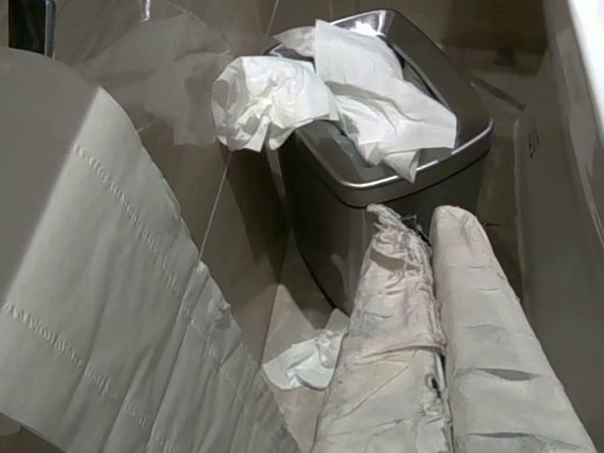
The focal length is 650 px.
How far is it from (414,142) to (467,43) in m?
0.599

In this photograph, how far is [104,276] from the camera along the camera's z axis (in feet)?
0.721

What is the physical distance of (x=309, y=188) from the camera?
647 mm

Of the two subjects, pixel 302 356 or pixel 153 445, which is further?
pixel 302 356

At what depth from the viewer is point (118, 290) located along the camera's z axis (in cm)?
23.0

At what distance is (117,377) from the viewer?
9.16 inches

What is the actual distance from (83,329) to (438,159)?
43.4 cm

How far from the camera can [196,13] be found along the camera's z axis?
0.530 m

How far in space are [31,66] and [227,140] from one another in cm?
39.5

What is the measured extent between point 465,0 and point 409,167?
58.7cm

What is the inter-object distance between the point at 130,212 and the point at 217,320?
0.331ft

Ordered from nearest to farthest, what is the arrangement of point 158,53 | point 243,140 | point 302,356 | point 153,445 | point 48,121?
point 48,121
point 153,445
point 158,53
point 243,140
point 302,356

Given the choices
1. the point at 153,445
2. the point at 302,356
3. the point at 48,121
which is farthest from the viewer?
the point at 302,356

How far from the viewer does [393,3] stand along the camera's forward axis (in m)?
1.068

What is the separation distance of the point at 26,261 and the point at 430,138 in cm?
46.2

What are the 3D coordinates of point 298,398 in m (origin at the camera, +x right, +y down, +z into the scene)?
(-0.003, 0.209, 0.777)

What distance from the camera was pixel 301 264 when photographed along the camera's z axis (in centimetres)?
87.6

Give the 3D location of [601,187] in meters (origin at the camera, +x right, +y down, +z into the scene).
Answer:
(0.209, -0.027, 0.436)

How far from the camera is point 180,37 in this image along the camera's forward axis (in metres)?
0.502

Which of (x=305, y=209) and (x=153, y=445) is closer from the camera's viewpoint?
(x=153, y=445)

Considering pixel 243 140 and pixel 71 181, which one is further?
pixel 243 140

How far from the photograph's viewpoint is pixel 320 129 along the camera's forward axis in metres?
0.622

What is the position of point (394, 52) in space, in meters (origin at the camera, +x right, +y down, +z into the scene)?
(0.100, -0.184, 0.697)
